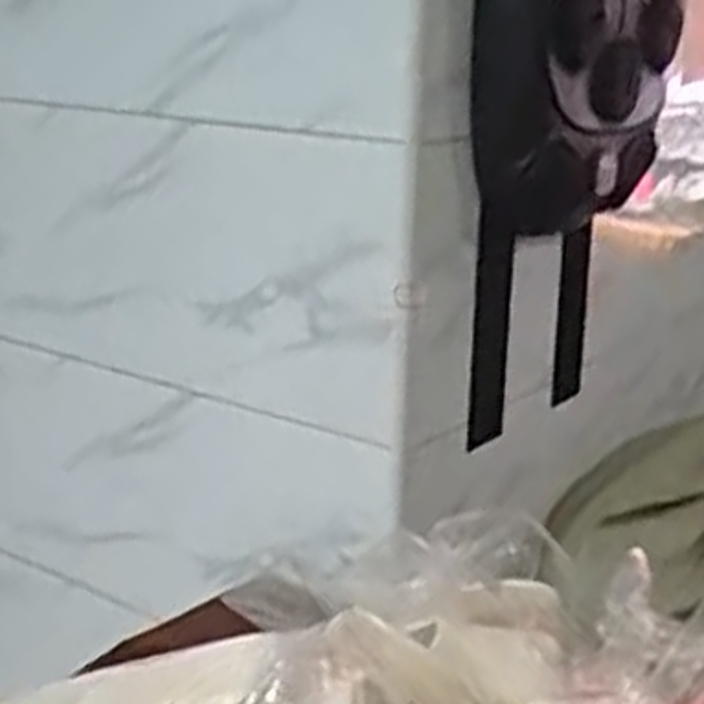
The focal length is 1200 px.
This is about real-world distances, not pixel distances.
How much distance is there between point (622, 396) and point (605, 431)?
0.254ft

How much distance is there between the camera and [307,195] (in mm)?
1839

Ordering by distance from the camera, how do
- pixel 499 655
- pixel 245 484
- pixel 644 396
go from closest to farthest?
pixel 499 655 < pixel 245 484 < pixel 644 396

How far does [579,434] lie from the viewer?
1978 mm

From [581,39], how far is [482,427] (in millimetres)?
553

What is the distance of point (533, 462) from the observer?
74.16 inches

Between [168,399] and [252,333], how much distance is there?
0.802 ft

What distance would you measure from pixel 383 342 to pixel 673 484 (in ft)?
1.91

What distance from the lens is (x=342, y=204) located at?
1852mm

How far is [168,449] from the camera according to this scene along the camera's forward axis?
73.08 inches

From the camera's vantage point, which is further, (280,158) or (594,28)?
(280,158)

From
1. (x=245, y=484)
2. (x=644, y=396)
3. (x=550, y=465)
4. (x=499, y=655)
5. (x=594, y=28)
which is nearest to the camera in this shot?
(x=499, y=655)

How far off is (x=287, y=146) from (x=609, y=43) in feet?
1.62

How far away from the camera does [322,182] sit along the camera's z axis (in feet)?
6.00

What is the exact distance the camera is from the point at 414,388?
157.8cm

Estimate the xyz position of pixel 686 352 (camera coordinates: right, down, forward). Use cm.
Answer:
(65.5, 0.0, 235.0)

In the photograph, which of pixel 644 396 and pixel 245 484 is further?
pixel 644 396

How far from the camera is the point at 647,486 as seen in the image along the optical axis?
1.84 m

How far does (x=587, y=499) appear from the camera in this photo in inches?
74.39

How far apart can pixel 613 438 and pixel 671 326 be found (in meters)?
0.32

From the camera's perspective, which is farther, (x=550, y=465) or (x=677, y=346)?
(x=677, y=346)

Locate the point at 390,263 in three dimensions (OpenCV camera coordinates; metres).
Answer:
(0.049, -0.112, 1.516)

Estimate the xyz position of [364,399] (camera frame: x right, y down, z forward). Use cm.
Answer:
(1.7, 6.3, 159.1)
